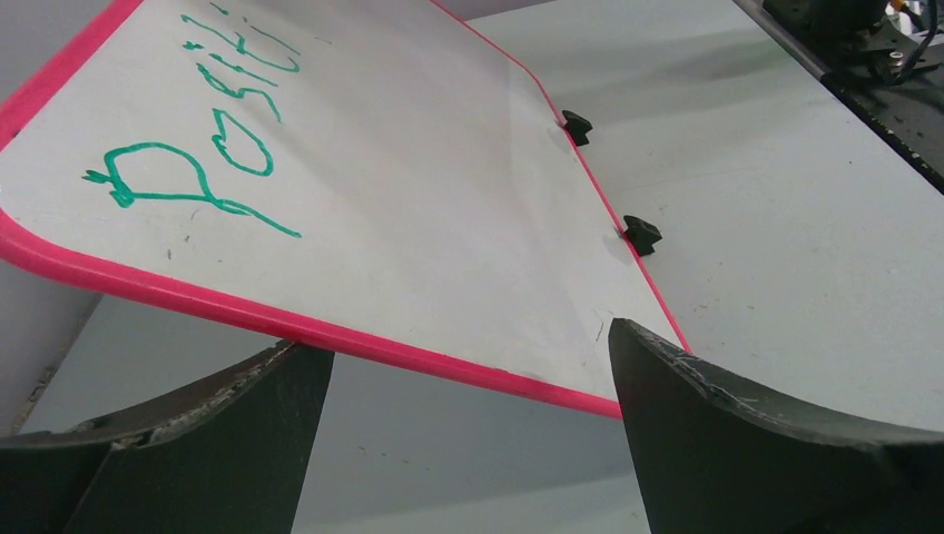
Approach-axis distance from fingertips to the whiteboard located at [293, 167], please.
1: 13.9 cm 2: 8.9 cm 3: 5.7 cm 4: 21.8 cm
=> 3
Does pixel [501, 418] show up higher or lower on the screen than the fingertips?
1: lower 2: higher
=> 1
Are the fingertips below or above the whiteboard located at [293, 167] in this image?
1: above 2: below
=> 2
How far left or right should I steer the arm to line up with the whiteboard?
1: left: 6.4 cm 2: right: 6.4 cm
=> 1
